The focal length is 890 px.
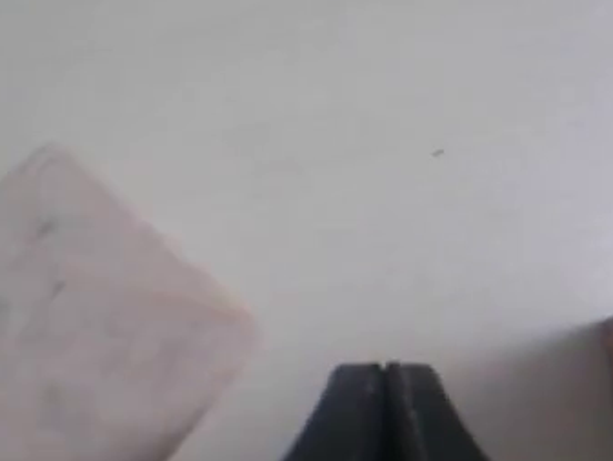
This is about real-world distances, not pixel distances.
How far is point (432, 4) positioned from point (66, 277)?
0.389 feet

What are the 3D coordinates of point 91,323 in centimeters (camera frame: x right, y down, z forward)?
(-2.4, 1.0, 10.3)

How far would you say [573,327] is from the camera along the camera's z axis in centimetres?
18.3

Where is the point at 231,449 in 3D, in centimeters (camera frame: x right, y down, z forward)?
(-1.3, 3.7, 15.7)

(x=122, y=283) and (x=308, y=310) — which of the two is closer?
(x=122, y=283)

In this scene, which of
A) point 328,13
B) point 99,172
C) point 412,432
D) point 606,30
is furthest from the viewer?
point 606,30

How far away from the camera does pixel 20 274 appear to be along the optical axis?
4.03 inches

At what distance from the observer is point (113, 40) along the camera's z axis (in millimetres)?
170

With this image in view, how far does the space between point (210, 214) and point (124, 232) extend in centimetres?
6.0

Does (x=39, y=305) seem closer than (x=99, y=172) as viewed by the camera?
Yes

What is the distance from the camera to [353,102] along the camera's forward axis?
0.596 ft

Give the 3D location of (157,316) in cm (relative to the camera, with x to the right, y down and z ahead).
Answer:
(-1.7, 1.0, 10.5)

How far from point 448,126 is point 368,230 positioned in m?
0.031

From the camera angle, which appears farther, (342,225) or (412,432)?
(342,225)

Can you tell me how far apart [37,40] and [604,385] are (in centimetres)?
12.9

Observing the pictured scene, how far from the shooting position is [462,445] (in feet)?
0.306

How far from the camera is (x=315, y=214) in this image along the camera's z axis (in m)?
0.173

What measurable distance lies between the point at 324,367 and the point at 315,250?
0.022 m

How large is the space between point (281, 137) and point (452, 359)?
5.5 centimetres

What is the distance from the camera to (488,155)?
18.8cm

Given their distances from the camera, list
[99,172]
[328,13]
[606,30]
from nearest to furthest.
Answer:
[99,172]
[328,13]
[606,30]

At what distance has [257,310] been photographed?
16.5 cm

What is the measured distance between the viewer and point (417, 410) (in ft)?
0.330
